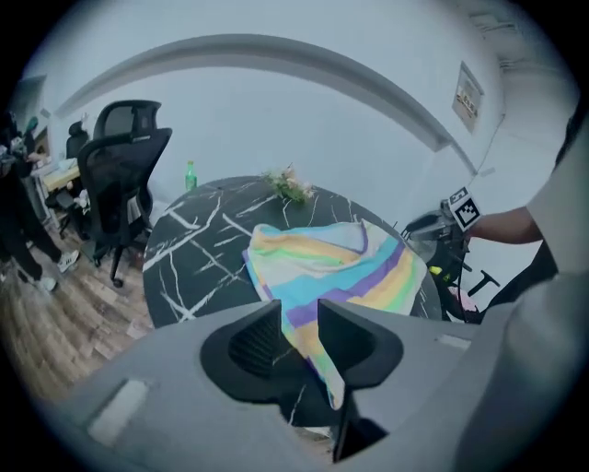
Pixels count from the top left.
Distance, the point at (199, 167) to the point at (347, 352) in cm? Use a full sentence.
A straight line from the point at (199, 167) to the point at (347, 352) would be 122 cm long.

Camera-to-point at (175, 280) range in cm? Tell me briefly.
The point at (175, 280) sits 15 cm from the camera.

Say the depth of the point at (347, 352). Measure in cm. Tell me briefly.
The point at (347, 352) is at a depth of 7 cm.

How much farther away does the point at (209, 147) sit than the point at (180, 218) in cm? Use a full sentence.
In this image, the point at (209, 147) is behind the point at (180, 218) by roughly 53 cm.

